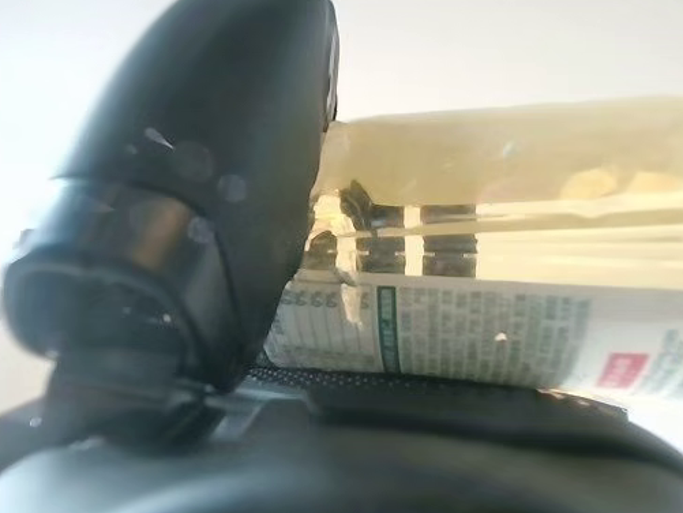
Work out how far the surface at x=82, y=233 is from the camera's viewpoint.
Along the camera's viewing axis, the surface at x=82, y=233 is 4 cm out.
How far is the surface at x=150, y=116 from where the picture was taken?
The z-distance from the camera to the surface at x=150, y=116 is 5 cm.
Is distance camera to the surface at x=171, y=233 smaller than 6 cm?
Yes
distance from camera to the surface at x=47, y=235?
In this image, the depth of the surface at x=47, y=235 is roughly 4 cm.
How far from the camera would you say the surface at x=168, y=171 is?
In camera coordinates, the surface at x=168, y=171 has a depth of 5 cm.
